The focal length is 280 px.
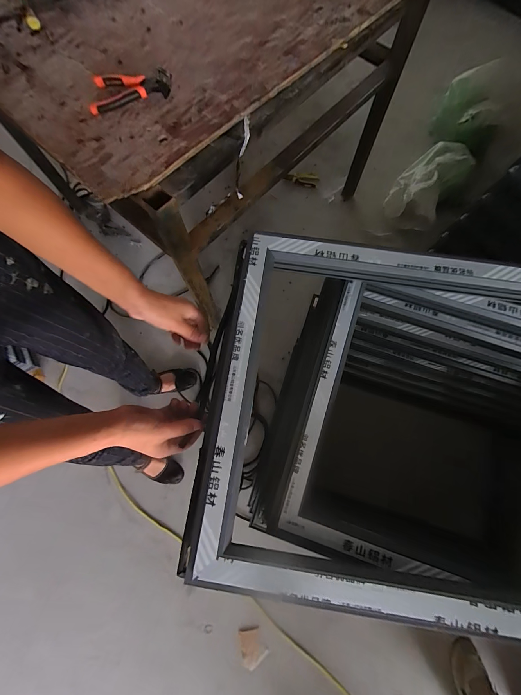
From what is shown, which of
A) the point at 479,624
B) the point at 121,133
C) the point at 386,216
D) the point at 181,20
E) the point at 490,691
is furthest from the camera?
the point at 386,216

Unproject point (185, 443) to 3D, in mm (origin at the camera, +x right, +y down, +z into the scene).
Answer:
(-113, 146, 431)

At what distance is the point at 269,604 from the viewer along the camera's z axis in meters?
0.995

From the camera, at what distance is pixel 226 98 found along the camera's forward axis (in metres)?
0.593

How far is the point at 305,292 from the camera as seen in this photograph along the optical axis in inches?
51.11

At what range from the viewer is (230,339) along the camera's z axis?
0.512 meters

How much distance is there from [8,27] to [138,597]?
5.431 ft

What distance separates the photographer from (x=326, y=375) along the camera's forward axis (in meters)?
0.479

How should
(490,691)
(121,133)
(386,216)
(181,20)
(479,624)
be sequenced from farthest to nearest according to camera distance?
1. (386,216)
2. (490,691)
3. (181,20)
4. (121,133)
5. (479,624)

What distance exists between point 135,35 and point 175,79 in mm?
161

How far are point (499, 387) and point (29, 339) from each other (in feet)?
3.733

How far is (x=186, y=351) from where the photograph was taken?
128.8 cm

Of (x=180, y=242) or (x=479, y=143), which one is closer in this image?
(x=180, y=242)

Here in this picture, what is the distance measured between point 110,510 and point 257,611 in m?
0.627

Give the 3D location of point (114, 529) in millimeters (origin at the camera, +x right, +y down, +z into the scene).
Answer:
(-539, 668, 1046)

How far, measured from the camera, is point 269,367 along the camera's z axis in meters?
1.209

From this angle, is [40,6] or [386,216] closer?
[40,6]

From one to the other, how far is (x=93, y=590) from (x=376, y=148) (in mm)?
2339

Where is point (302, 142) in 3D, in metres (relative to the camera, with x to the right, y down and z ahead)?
(0.118, -0.579, 0.803)

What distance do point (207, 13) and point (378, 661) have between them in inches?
76.13

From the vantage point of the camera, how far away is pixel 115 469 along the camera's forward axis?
1052 millimetres

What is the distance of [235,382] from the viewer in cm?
39.9

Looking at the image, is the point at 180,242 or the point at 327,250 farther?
the point at 180,242
